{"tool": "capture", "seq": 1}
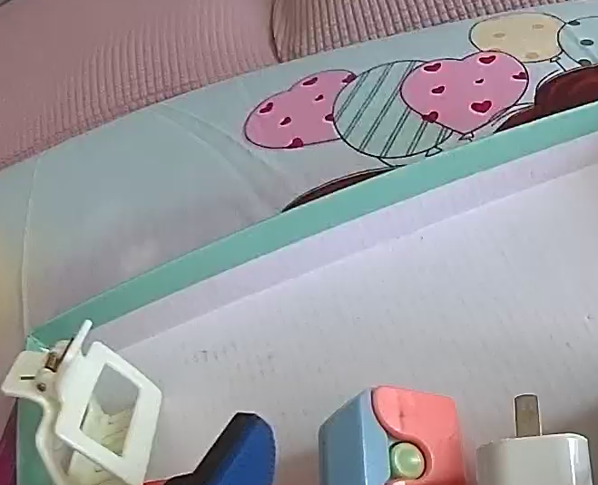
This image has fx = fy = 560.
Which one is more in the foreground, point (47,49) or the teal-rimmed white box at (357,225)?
The teal-rimmed white box at (357,225)
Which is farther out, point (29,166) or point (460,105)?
Point (29,166)
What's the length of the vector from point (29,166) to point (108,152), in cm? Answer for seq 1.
7.8 centimetres
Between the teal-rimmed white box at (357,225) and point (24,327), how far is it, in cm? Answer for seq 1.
17.5 centimetres
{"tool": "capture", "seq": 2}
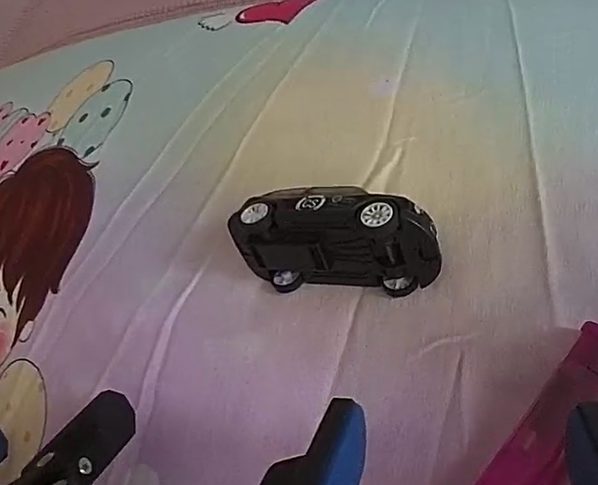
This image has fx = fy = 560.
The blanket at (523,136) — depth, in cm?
19.0 centimetres
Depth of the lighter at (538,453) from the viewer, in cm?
13.2 centimetres
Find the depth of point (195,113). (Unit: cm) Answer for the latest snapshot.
27.9 centimetres
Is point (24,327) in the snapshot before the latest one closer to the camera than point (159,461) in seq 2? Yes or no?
No
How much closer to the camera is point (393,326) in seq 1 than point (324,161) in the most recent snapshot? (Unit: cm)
3.9 centimetres
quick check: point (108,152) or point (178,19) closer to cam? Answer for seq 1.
Point (108,152)
